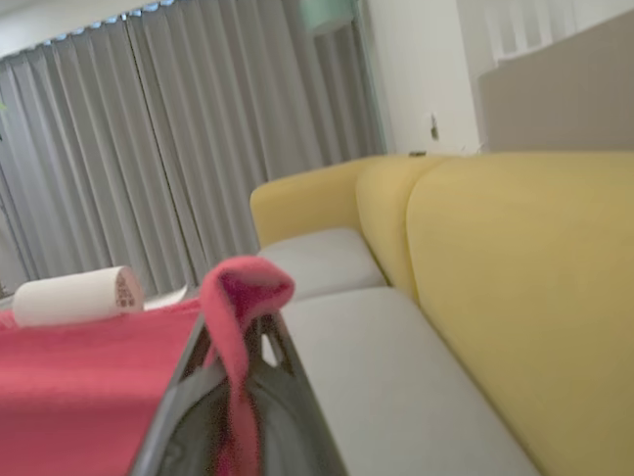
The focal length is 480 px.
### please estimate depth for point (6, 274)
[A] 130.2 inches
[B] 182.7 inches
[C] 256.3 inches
A

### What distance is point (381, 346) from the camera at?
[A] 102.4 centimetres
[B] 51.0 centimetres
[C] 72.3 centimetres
A

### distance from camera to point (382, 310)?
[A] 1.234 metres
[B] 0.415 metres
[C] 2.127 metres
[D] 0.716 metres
A

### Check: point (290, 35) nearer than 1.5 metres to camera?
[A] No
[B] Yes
A

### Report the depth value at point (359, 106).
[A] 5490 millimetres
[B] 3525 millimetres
B

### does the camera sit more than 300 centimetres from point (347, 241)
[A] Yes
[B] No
B

